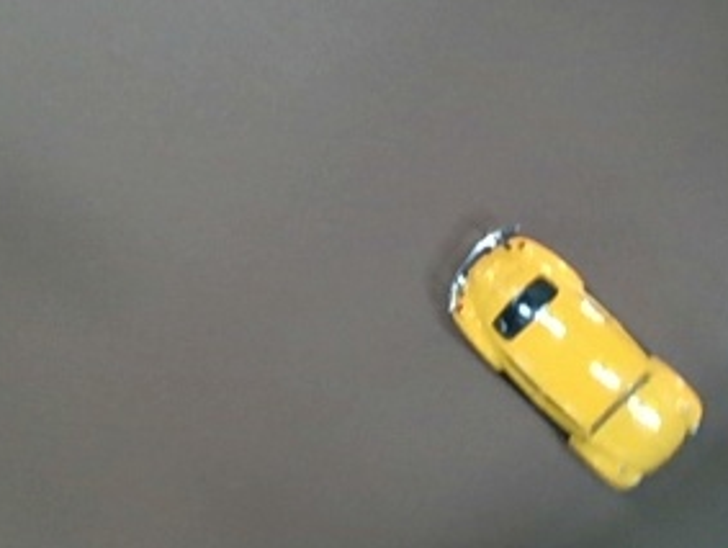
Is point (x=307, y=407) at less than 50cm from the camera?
Yes.
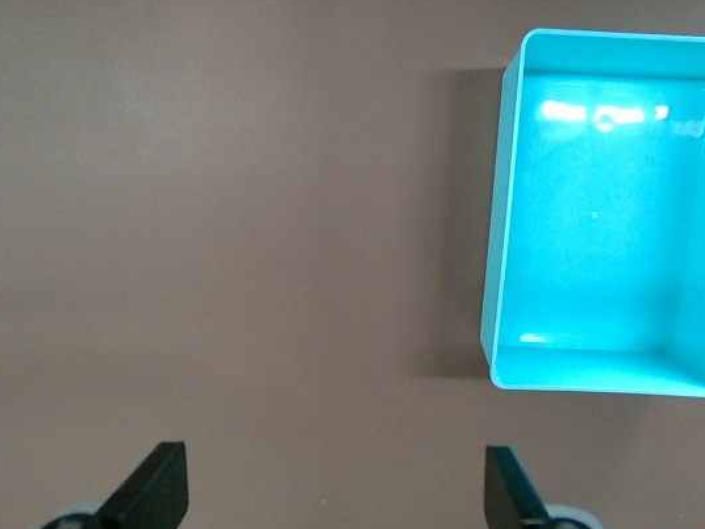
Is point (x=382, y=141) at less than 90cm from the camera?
Yes.
